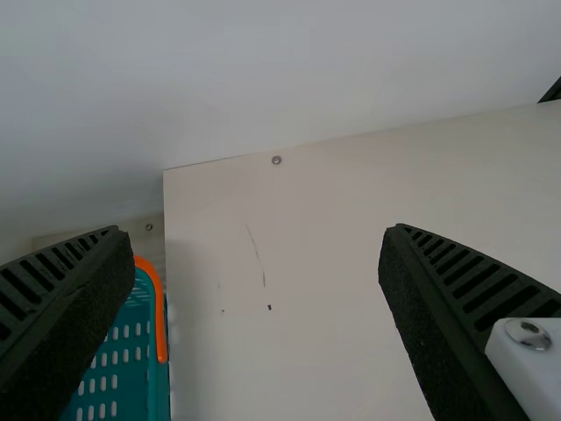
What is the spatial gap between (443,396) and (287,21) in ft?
1.087

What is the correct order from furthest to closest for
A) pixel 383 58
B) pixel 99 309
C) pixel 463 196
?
pixel 463 196
pixel 383 58
pixel 99 309

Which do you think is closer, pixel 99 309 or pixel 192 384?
pixel 99 309

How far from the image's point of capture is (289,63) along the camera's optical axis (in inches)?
14.47

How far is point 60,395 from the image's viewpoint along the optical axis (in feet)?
0.244

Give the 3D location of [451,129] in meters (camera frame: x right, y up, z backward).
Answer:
(0.253, 0.112, -0.501)

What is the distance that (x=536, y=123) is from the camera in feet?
1.625

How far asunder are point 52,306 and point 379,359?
1.251 ft

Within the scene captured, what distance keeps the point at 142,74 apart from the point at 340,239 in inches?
11.78

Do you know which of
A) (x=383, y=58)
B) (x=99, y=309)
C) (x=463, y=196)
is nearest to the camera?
(x=99, y=309)

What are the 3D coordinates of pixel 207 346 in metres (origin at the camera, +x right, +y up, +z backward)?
(-0.087, -0.167, -0.404)

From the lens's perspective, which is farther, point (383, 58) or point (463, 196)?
point (463, 196)

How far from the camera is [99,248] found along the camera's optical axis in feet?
0.324

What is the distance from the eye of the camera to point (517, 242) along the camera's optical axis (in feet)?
1.402

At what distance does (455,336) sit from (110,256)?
91 mm

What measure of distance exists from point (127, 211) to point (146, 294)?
0.206 m

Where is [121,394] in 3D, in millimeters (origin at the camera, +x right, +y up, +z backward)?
(-241, -286, -512)

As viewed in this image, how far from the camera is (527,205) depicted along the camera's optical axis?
1.464ft

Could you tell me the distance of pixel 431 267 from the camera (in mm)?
90

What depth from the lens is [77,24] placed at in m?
0.291

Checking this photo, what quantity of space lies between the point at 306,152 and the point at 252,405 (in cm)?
33.2

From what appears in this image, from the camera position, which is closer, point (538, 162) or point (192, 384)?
point (192, 384)

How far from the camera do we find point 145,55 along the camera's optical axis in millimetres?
330
